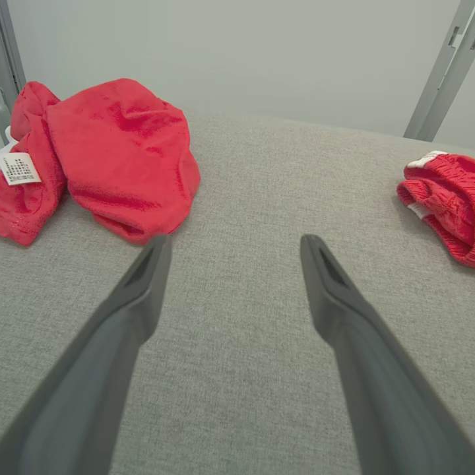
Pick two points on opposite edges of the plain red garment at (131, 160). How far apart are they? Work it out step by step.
Actual size ≈ 11.4 cm
Endpoints: (67, 182), (188, 141)
Size in pixels = √((188 - 67)² + (182 - 141)²) = 128 px
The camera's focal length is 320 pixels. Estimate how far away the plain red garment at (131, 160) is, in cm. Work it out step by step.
Depth = focal length · actual size / size in pixels = 320 · 11.4 / 128 = 28.5 cm
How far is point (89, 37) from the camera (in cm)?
74.1
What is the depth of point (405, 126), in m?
0.763
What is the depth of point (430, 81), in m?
0.695
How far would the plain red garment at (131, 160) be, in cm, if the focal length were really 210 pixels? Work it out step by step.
Depth = focal length · actual size / size in pixels = 210 · 11.4 / 128 = 18.7 cm
